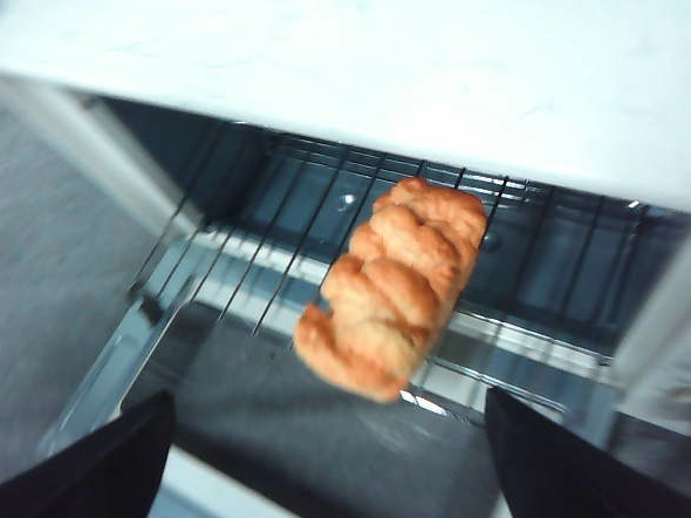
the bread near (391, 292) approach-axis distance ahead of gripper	9.2 cm
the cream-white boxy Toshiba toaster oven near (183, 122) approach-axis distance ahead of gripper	23.7 cm
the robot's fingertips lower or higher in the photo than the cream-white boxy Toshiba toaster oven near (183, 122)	Lower
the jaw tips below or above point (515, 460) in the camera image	Above
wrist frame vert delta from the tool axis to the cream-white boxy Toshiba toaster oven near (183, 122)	4.4 cm up
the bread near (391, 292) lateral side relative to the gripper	Right
